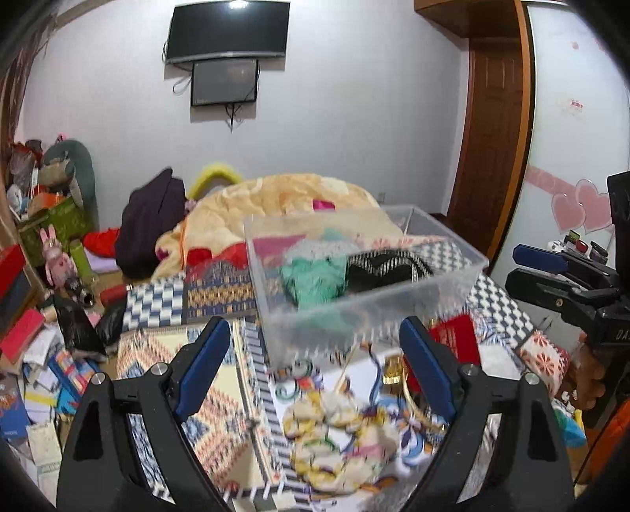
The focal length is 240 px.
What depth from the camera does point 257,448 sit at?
13.7cm

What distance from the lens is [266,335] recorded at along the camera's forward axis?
0.544ft

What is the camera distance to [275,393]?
18.1 cm

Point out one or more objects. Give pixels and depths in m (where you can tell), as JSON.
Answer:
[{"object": "floral cloth", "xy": [338, 440], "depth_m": 0.147}, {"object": "wooden door", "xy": [492, 137], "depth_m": 1.509}, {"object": "clear plastic bin", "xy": [453, 275]}]

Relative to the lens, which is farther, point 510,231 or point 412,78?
point 412,78

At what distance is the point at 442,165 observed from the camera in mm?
2034

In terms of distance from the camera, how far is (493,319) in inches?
10.05

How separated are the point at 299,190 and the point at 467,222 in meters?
1.940

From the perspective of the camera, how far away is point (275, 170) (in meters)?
1.555

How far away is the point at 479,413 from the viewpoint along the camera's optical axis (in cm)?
4.5

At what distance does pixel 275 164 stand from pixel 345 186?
0.775m

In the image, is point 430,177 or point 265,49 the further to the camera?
point 430,177

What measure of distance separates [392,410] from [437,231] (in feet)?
0.799

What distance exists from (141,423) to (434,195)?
259.2cm

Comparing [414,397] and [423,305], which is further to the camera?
[423,305]

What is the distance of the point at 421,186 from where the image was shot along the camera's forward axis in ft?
6.786

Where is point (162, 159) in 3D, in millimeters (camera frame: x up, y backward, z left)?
(599, -1223, 965)

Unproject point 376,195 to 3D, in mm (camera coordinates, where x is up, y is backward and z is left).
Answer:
(497, -1945, -511)
